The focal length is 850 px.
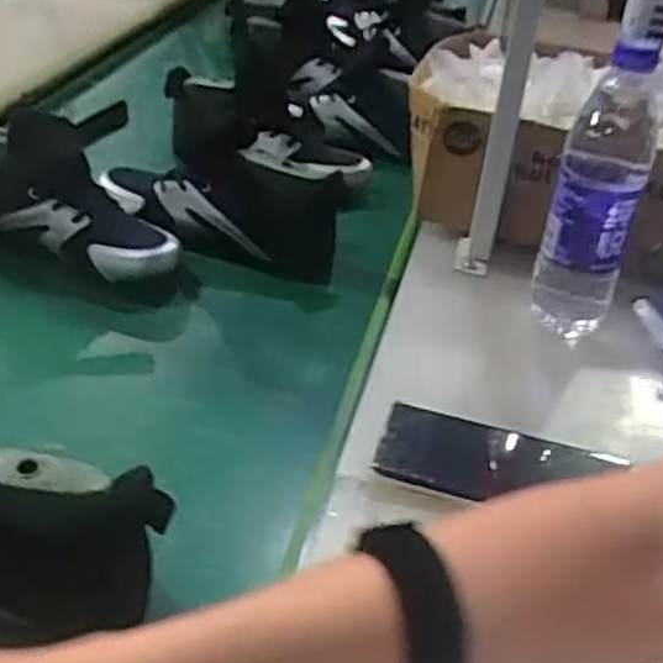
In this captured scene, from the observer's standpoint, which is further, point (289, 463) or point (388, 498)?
point (289, 463)

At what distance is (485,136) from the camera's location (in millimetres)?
758

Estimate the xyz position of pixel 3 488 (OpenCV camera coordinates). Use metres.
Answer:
(-0.172, 0.082, 0.440)

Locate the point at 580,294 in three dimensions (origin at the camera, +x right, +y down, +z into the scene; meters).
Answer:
(0.204, -0.030, 0.697)

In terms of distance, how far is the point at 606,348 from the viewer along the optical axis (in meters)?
0.676

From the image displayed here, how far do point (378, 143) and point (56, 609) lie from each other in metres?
0.810

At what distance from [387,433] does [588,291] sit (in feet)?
0.797

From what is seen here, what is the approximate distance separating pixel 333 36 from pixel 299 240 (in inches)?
18.82

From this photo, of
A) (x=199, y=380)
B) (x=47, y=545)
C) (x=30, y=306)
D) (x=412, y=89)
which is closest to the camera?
(x=47, y=545)

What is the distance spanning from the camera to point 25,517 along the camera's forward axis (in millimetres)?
448

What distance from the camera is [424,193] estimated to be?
0.816 metres

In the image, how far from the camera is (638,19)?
5.247 feet

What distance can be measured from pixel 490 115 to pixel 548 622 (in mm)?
552

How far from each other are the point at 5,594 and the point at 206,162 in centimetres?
51.1

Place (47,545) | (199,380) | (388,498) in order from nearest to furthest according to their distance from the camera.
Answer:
(47,545) < (388,498) < (199,380)

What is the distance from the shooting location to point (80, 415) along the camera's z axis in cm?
63.4

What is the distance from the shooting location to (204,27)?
132.6 cm

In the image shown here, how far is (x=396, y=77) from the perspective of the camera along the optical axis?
1.095 m

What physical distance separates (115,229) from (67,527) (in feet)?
1.310

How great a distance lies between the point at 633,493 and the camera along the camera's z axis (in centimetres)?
31.0

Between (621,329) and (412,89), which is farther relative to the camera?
(412,89)

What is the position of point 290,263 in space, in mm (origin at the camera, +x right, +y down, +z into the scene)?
(-51, -85, 1065)

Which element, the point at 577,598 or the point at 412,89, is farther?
the point at 412,89
